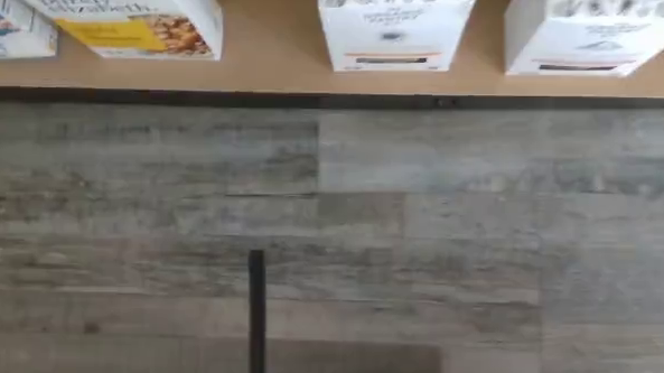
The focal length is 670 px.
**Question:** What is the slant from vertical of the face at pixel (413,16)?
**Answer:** 3 degrees

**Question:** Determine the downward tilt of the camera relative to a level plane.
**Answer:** 82 degrees

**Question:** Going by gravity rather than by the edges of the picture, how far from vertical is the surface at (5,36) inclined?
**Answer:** 2 degrees

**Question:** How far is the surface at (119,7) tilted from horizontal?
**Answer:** 89 degrees

